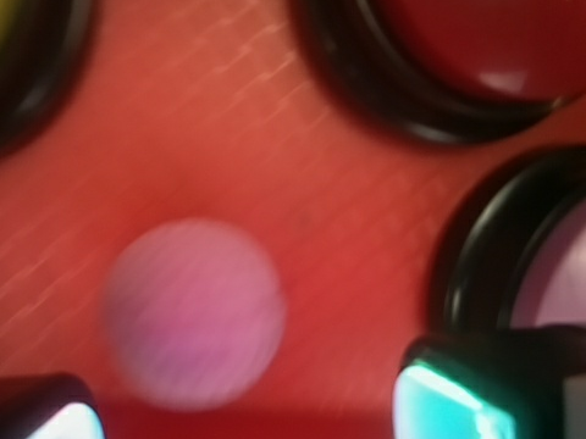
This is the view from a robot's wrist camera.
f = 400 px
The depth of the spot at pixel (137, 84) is 0.10 metres.
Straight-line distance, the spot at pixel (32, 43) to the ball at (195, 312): 0.07 metres.
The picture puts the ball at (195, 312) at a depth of 0.11 metres.
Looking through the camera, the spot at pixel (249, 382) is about 0.11 metres away.
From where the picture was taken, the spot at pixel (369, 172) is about 0.12 metres away.
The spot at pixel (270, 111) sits 0.11 metres from the camera.
